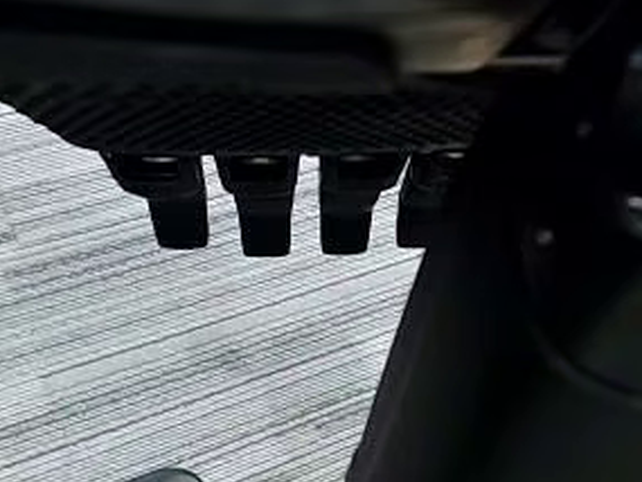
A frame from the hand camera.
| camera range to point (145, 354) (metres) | 0.605 |
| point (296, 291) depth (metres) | 0.662 |
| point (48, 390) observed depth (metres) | 0.574 |
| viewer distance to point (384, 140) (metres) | 0.081 |
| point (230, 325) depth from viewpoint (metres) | 0.634 |
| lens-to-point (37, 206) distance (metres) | 0.627 |
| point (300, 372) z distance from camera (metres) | 0.634 |
